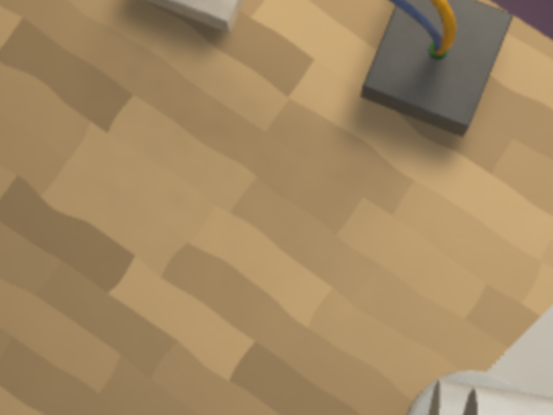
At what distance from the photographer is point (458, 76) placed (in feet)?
4.218

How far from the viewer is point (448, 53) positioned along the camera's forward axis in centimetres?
128.9

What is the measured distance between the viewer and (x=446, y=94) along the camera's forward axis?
1283mm

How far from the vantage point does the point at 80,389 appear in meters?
1.305

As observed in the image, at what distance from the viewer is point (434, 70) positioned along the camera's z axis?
1.287m

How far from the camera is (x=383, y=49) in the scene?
4.237 feet

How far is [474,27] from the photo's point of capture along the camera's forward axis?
4.238ft
